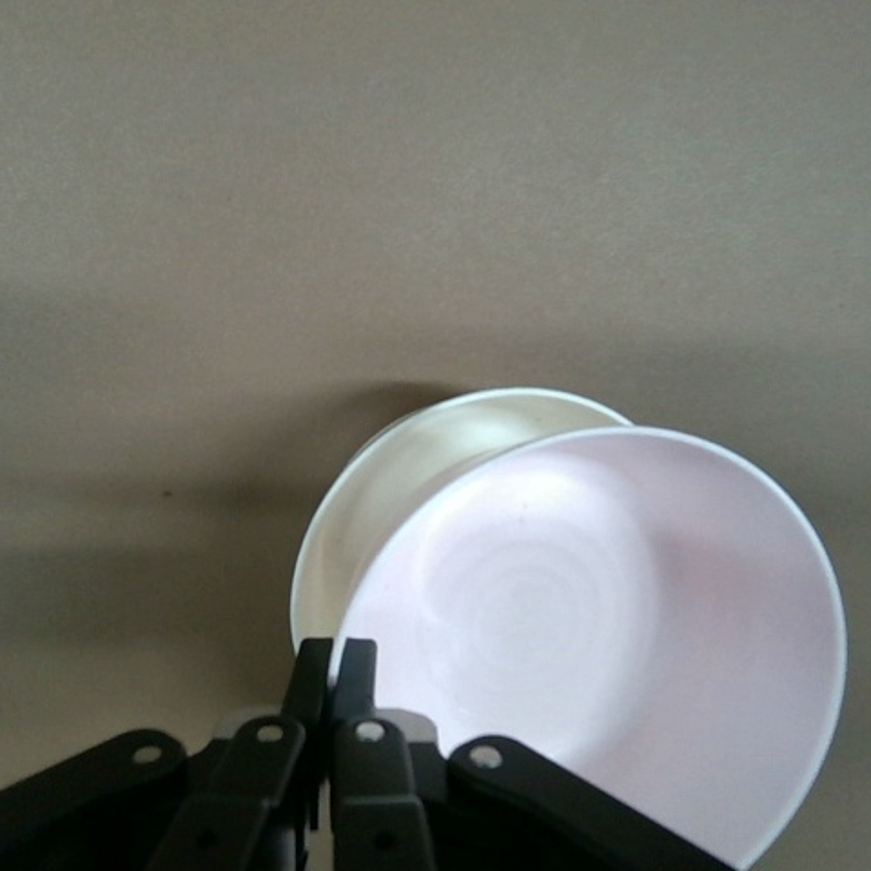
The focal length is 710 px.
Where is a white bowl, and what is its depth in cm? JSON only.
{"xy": [394, 483], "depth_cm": 19.0}
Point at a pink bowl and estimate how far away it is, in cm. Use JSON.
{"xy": [592, 619], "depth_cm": 19.7}
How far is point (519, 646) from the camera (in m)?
0.197
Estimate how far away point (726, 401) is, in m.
0.235
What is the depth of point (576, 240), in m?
0.215
